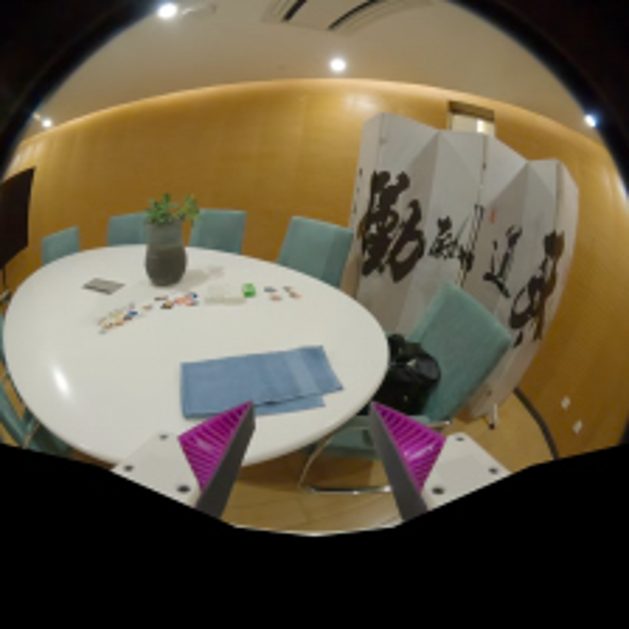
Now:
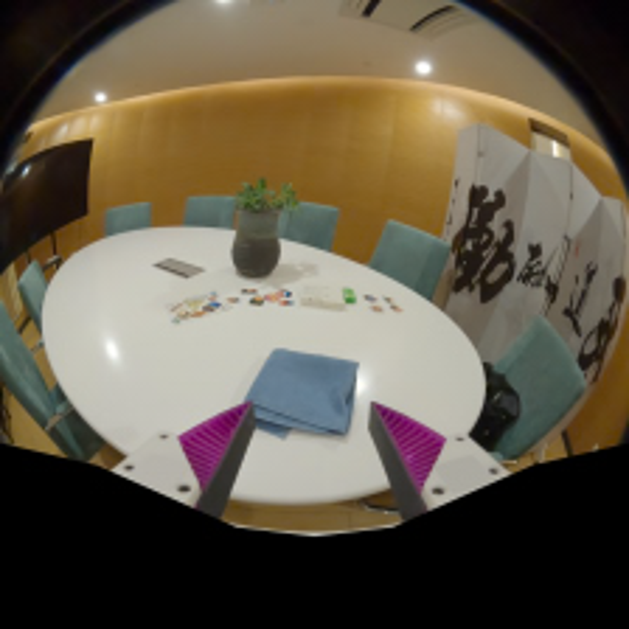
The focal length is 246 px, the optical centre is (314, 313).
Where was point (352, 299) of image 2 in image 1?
[251, 292]
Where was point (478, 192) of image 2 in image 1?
[380, 178]
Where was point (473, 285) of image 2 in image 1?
[382, 265]
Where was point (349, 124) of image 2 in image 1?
[260, 128]
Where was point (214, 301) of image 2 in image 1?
[132, 311]
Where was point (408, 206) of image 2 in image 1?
[318, 201]
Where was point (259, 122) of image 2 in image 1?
[176, 134]
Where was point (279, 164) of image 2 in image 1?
[193, 174]
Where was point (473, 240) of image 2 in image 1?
[377, 223]
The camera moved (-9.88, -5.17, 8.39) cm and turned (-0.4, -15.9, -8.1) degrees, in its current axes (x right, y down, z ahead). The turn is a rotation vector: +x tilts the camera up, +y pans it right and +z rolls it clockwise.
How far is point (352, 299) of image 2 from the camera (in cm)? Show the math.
In image 1: (251, 292)
Lens distortion: small
Without the rotation = (251, 292) rotated by (0.4, 15.9, 8.1) degrees = (324, 287)
Parallax in x = 324 - 352 = -28 px
Pixels from centre = 324 - 314 = 10 px
Depth = (focal length * move right - pixels from centre * move ahead) / parallax = (246 * (-9.88) - 10 * 8.39) / (-28) = (-2430.48 - 83.9) / (-28) = -2514.38 / (-28) = 89.8 cm
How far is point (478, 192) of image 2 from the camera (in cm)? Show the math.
In image 1: (380, 178)
Lens distortion: too large to triangulate
Estimated depth: about 109.1 cm
